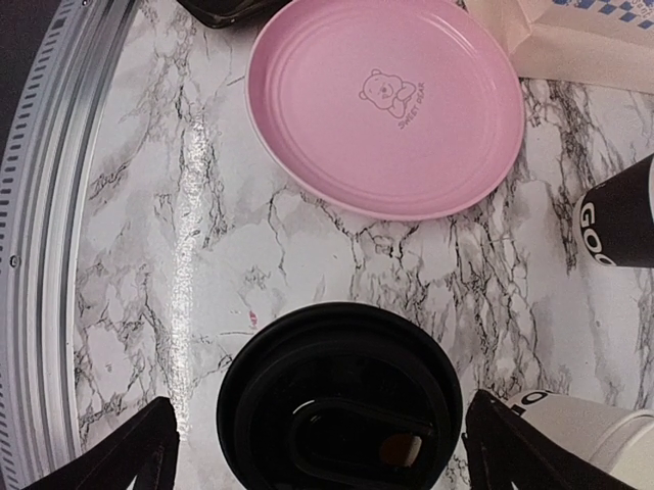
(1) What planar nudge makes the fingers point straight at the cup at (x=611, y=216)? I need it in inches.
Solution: right by 7.8 and up by 0.9
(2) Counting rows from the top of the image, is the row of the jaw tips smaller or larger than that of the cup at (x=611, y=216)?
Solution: larger
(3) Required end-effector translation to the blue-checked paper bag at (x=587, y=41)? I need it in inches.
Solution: right by 8.1, up by 5.7 and forward by 6.7
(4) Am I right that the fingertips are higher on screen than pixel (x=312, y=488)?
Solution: yes
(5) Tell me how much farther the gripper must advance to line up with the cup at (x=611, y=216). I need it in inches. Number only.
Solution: 4.2
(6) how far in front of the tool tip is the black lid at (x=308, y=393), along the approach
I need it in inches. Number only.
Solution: 0.3
